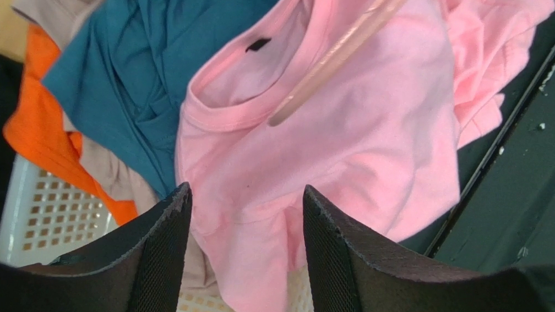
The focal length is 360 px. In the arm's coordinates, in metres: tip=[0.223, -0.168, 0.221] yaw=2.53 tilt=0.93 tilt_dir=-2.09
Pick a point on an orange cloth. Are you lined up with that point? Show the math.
Orange cloth: at (48, 144)
Going straight down, the gripper lands at: (266, 180)
Gap right in the picture ~ -0.176 m
Gap up in the picture ~ 0.027 m
Picture right, in the arm's axes = (cos(yaw), sin(yaw)) = (cos(2.53), sin(2.53)) = (-0.819, 0.574)
Picture up, in the arm's axes = (-sin(yaw), cos(yaw)) = (-0.574, -0.819)
Move = gap right * picture right + gap up * picture up = -0.176 * (-0.819, 0.574) + 0.027 * (-0.574, -0.819) = (0.129, -0.123) m
Goal = tip + move = (0.223, -0.168) + (0.129, -0.123) = (0.352, -0.291) m
Length of the move = sqrt(0.129**2 + (-0.123)**2) = 0.178 m
Lined up (within 0.02 m)? 0.178 >= 0.02, so no
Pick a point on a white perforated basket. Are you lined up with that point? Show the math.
White perforated basket: at (48, 214)
Going straight down, the gripper lands at: (266, 180)
Gap right in the picture ~ -0.192 m
Gap up in the picture ~ -0.033 m
Picture right, in the arm's axes = (cos(yaw), sin(yaw)) = (cos(2.53), sin(2.53)) = (-0.819, 0.574)
Picture up, in the arm's axes = (-sin(yaw), cos(yaw)) = (-0.574, -0.819)
Move = gap right * picture right + gap up * picture up = -0.192 * (-0.819, 0.574) + (-0.033) * (-0.574, -0.819) = (0.176, -0.083) m
Goal = tip + move = (0.223, -0.168) + (0.176, -0.083) = (0.399, -0.251) m
Length of the move = sqrt(0.176**2 + (-0.083)**2) = 0.195 m
Lined up (within 0.02 m)? 0.195 >= 0.02, so no
